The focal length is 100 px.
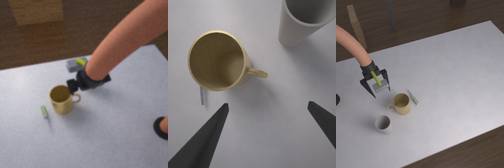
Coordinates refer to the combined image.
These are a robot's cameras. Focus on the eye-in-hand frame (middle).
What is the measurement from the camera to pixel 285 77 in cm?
23.3

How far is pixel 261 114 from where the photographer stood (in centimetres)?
24.3

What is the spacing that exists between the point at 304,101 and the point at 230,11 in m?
0.273

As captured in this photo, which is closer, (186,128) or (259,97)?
(259,97)

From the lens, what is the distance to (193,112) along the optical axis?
0.859 ft

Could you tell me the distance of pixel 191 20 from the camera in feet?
0.824

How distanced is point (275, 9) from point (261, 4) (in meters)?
0.037

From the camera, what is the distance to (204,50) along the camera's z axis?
17.8 cm

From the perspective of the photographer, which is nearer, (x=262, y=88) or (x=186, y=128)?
(x=262, y=88)

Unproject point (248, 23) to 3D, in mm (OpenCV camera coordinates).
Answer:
(-7, -142, 237)

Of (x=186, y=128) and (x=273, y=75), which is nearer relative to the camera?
(x=273, y=75)

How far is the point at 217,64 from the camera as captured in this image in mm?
241

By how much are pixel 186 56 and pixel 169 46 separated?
53mm

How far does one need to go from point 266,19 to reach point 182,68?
23.6 centimetres

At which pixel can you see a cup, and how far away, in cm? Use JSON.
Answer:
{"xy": [306, 15], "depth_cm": 18.3}

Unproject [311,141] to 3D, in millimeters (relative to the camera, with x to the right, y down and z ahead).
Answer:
(140, 135, 233)

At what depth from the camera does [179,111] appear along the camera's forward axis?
0.266 metres

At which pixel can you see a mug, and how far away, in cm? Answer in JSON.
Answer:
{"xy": [220, 61], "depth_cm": 24.4}

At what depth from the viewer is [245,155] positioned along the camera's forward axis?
0.252m
